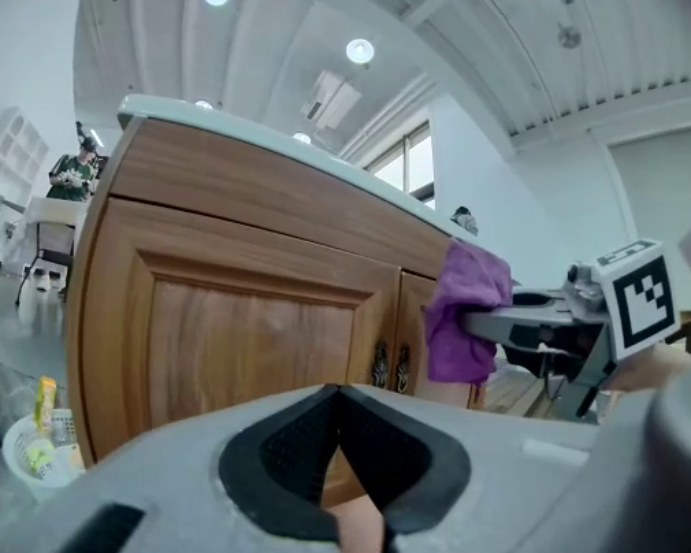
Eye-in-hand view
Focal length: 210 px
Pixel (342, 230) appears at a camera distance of 0.193 m.
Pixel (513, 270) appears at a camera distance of 1.948 m.
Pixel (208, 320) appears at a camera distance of 0.135 m.
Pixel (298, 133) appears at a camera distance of 4.930 m.
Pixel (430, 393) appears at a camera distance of 0.257 m.
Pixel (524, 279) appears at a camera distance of 1.830 m.
